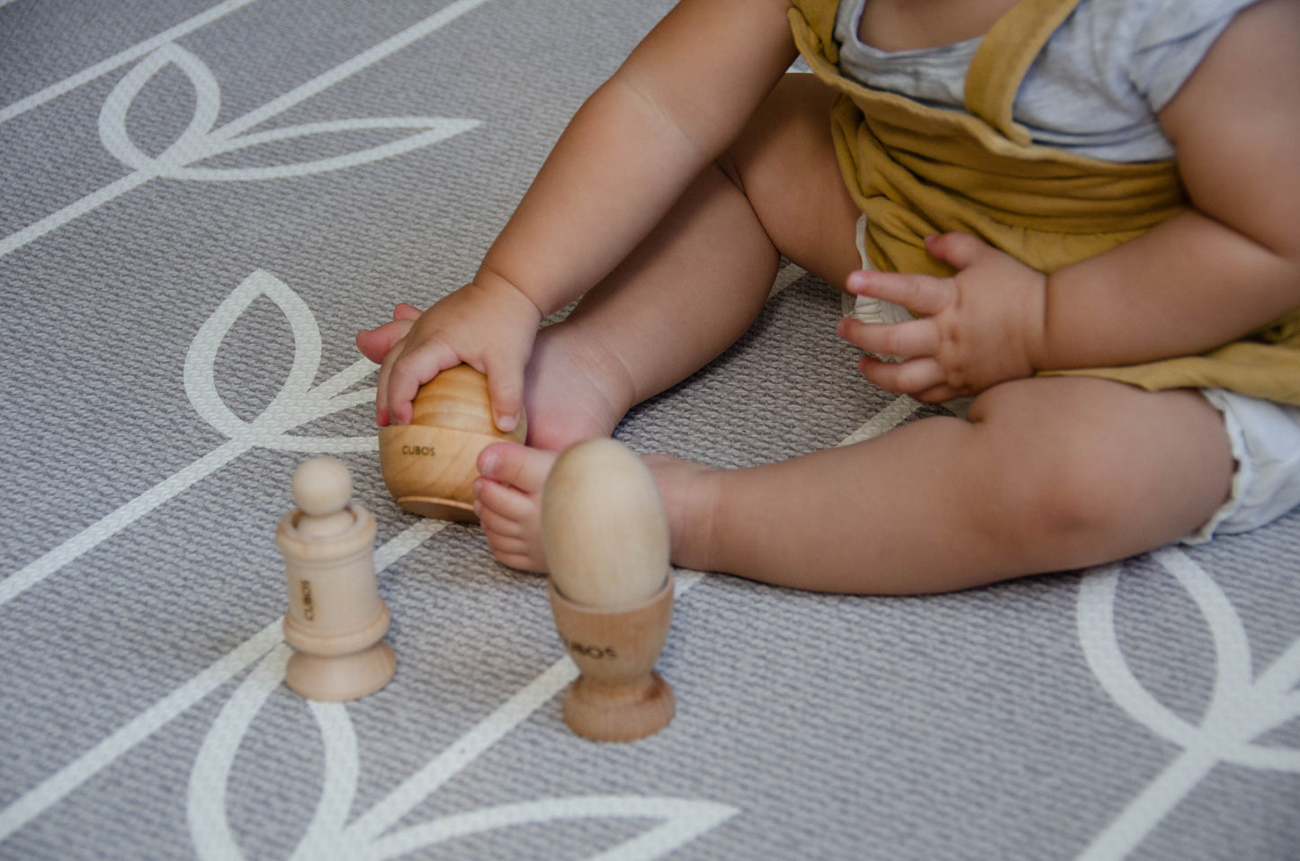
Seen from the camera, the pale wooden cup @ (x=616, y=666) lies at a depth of 73 cm.
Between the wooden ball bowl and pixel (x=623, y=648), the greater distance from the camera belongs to the wooden ball bowl.
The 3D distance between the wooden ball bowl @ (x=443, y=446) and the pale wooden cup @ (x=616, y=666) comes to 15 cm.
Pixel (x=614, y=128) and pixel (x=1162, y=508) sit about 29 cm from each other.
